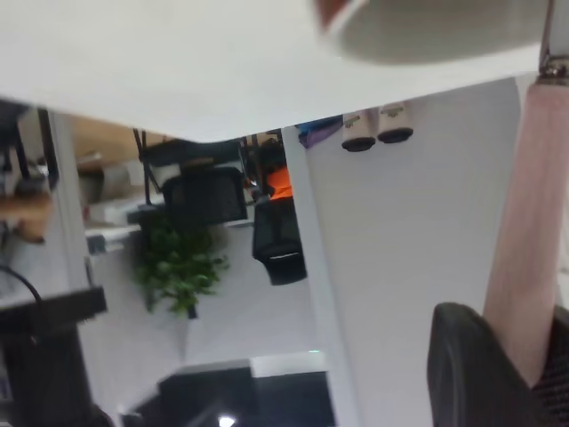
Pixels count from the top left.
Tell me the distance between point x=212, y=260 and point x=320, y=400. Give it in feet. Round it.

Somewhere around 5 feet.

How far is point x=367, y=332 from me, looking through this camera (feet)? Round it.

That's 5 feet.

For this image, determine the depth of point x=59, y=223. Give it in feet. Round it.

Roughly 7 feet.

Please compute the straight-line distance between point x=251, y=194 and point x=286, y=133. Give it in feet. Round it.

Close to 5 feet.

Measure point x=291, y=334 to point x=367, y=332, straight line. Give it in feet. Round it.

I get 9 feet.

Tell me how far into the scene point x=251, y=194 sits, measured from the camera. Give it in feet. Round it.

Roughly 10 feet.

